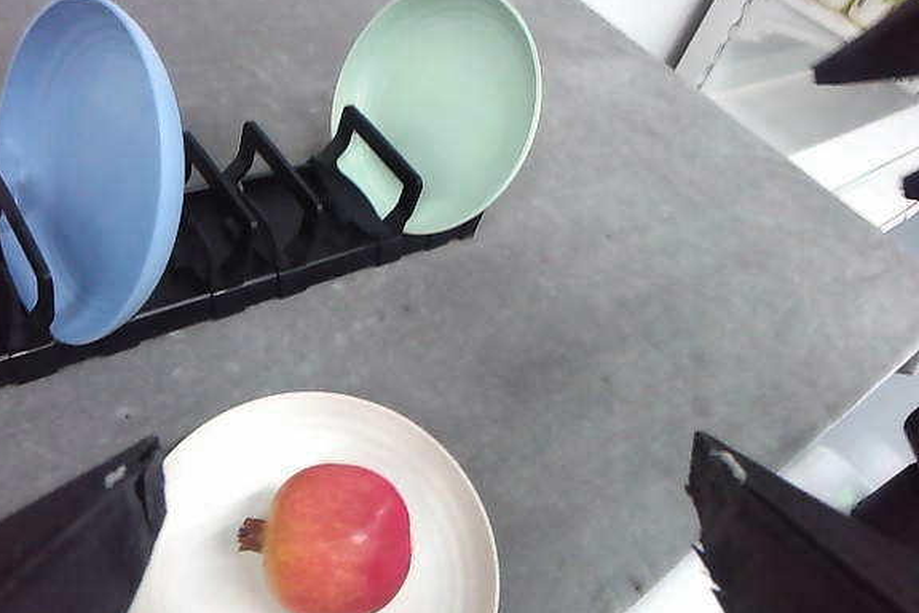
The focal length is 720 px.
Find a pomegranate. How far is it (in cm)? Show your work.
Location: (339, 541)
Endpoints: (292, 476), (379, 609)
Size in pixels = √((379 − 292)² + (609 − 476)²) = 159 px
Physical size ≈ 8.2 cm
Distance from the camera = focal length × physical size / size in pixels = 720 × 8.2 / 159 = 37.1 cm
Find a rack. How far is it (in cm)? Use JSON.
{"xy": [216, 248], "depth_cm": 52.8}
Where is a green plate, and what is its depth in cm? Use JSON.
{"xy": [441, 96], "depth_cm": 60.8}
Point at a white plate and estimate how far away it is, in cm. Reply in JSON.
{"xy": [216, 575], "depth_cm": 39.2}
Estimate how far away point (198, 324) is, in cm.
50.7
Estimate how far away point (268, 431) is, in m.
0.452
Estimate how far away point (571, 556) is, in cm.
46.8
